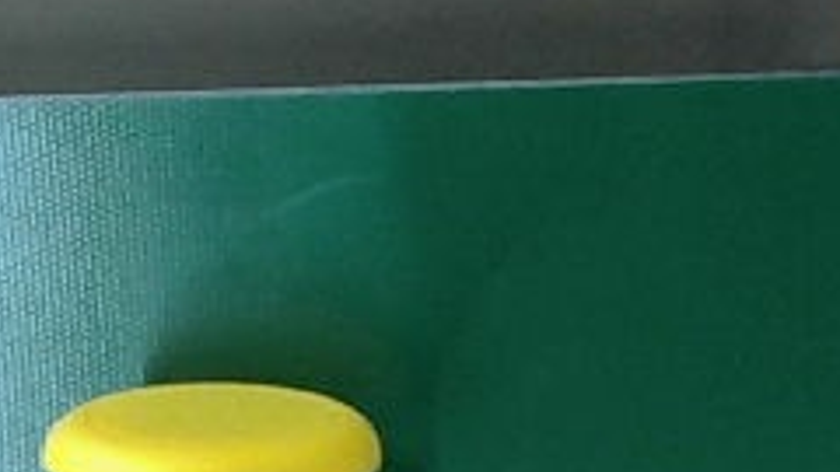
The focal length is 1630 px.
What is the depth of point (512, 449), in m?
0.208
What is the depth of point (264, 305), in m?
0.210
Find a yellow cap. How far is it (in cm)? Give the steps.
Position in the image: (194, 463)
Edges: (43, 463), (379, 463)
Size in pixels = 379 - 43 = 336 px
True size ~ 4.1 cm
Distance from the camera = focal length * true size / size in pixels = 1630 * 4.1 / 336 = 19.9 cm
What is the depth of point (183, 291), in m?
0.211
